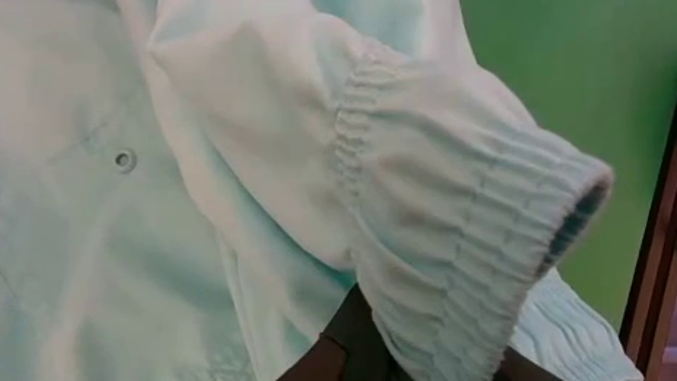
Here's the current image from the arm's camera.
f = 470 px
1. what is distance of the spot at pixel (483, 370) to the camera
approx. 2.4 inches
2. Check which of the spot at pixel (152, 336) and the spot at pixel (451, 186) is farther from the camera.
the spot at pixel (152, 336)
3. depth of the spot at pixel (546, 127)
approx. 10.5 inches
4. Which one is less deep in the scene, the spot at pixel (521, 172) or the spot at pixel (167, 329)?
the spot at pixel (521, 172)
5. From this vantage point, how far off is the spot at pixel (460, 342)?
approx. 2.7 inches
